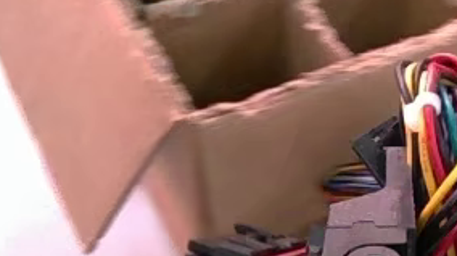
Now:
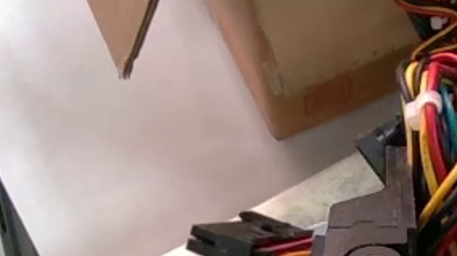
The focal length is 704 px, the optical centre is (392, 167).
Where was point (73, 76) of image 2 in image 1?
[11, 241]
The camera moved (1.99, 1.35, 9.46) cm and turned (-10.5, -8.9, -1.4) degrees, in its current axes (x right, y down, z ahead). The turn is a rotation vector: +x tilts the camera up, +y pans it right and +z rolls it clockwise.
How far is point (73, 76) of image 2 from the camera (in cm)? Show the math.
In image 1: (11, 241)
Lens distortion: small
Corrected for the turn = (11, 241) rotated by (10.5, 8.9, 1.4) degrees = (143, 103)
Disparity in x = 143 - 73 = 70 px
Pixels from centre = 143 - 392 = -249 px
Depth = (focal length * move right - pixels from centre * move ahead) / disparity = (704 * 1.99 - (-249) * 9.46) / 70 = (1400.96 - (-2355.54)) / 70 = 3756.5 / 70 = 53.7 cm
